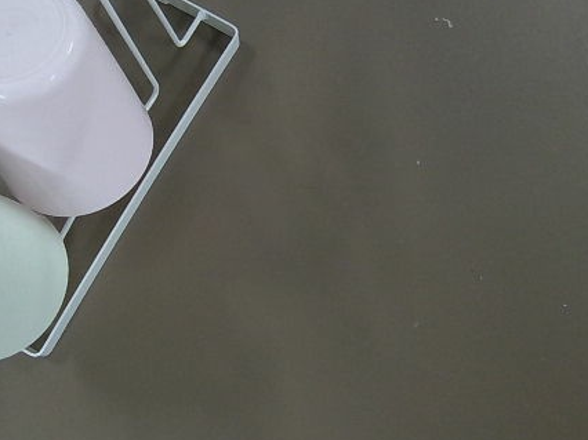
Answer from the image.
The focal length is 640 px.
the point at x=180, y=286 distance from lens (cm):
37
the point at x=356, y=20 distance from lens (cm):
41
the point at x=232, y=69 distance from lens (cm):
40
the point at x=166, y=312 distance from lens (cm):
37
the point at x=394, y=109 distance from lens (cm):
40
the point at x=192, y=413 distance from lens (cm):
36
